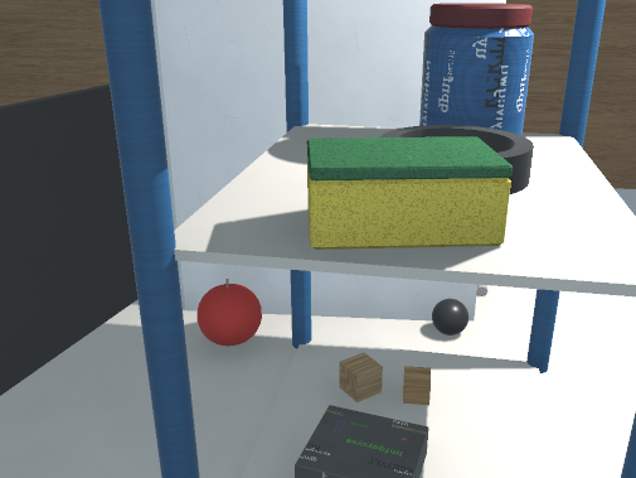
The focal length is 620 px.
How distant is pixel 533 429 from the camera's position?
522 millimetres

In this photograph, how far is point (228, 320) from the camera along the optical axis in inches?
24.70

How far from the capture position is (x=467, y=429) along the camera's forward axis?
20.60 inches

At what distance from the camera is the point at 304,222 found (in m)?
0.33

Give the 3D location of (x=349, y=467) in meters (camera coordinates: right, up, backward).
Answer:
(0.023, -0.164, -0.445)

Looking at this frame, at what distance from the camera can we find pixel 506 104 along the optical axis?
0.45 m

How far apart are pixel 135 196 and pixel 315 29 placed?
0.38 metres

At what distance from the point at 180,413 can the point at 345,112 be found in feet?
1.26

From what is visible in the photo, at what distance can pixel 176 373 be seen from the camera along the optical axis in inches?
12.62

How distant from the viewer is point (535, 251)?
0.969 ft

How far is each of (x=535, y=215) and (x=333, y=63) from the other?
0.33m

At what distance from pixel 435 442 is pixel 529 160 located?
25.2 centimetres

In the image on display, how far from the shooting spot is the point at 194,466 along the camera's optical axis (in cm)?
34.8

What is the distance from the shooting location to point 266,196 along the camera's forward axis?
1.236 ft

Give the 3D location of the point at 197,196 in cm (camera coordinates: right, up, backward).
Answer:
(-13.1, 4.7, -67.9)

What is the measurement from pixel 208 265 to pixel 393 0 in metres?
0.34

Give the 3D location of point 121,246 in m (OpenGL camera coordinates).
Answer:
(-0.390, -0.015, -1.244)

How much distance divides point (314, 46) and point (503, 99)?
0.23m
